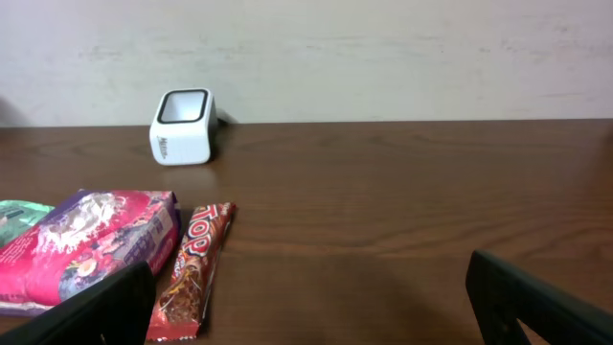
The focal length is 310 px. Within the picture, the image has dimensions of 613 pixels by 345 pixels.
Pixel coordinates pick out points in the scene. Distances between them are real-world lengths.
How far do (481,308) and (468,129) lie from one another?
534 millimetres

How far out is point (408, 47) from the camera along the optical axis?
20.35 inches

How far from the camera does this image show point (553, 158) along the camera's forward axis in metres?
0.458

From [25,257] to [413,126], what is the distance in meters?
0.555

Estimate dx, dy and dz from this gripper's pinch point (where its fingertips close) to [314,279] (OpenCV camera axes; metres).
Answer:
(0.010, 0.067, 0.197)

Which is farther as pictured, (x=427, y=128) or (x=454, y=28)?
(x=427, y=128)

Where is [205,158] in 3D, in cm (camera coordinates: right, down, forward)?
(-15.0, -1.9, 47.4)

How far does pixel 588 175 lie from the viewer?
0.417 meters

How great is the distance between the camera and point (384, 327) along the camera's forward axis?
24.9 centimetres

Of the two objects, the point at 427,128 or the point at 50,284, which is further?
the point at 427,128

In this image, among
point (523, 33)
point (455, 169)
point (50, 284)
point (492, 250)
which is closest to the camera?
point (50, 284)

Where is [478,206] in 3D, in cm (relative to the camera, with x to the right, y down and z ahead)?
(21.1, 4.3, 37.3)

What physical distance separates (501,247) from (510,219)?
0.170 ft

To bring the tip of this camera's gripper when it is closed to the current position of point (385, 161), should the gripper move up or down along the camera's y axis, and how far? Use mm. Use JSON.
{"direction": "up", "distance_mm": 49}

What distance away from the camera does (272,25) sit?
1.683 feet

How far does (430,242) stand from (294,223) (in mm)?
148

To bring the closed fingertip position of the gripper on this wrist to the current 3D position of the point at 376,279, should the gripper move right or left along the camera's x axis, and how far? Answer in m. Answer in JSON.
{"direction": "right", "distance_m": 0.068}

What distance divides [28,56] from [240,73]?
15.62 inches

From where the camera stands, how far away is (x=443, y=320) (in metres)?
0.252

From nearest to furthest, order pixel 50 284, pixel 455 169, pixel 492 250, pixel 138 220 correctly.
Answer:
1. pixel 50 284
2. pixel 138 220
3. pixel 492 250
4. pixel 455 169

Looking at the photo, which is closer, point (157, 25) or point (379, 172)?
point (379, 172)

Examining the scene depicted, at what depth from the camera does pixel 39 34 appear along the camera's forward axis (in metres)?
0.546

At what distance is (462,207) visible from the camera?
1.221 ft

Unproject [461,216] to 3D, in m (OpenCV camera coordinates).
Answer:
(0.183, 0.052, 0.359)

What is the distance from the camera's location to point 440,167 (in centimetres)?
44.9

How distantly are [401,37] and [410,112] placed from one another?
0.135 m

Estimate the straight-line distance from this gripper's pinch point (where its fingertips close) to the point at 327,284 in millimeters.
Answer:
206
